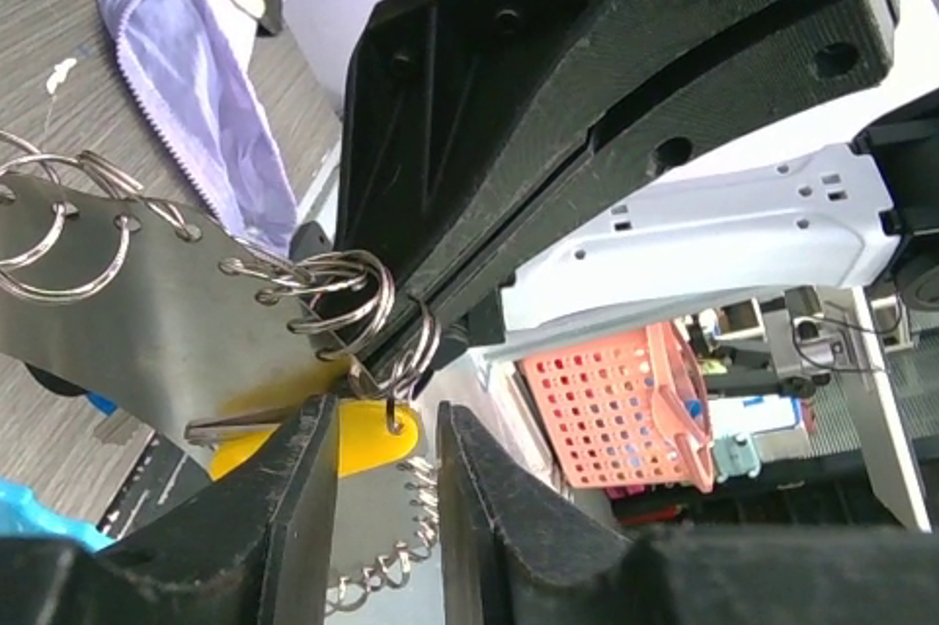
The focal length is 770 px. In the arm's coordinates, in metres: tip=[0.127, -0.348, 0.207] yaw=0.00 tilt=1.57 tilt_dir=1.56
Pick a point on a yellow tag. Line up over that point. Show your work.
Yellow tag: at (369, 448)
Where the gripper would land: (18, 522)
Error right in the image: about 0.012 m
Error up in the image: about 0.001 m
Image right, in the arm's axes = (cos(yaw), sin(yaw)) = (cos(0.00), sin(0.00)) = (1.000, 0.000)
Image up, in the arm's axes = (-sin(yaw), cos(yaw)) = (0.000, 1.000)
Move = error right * image right + error up * image up = 0.012 * (1.000, 0.000) + 0.001 * (0.000, 1.000) = (0.012, 0.001) m
Target = tip + move = (0.127, -0.348) + (0.012, 0.001) = (0.139, -0.347) m
Distance to move = sqrt(0.012^2 + 0.001^2) = 0.012 m
Lined up to begin with (within 0.02 m)? 0.012 < 0.02, so yes
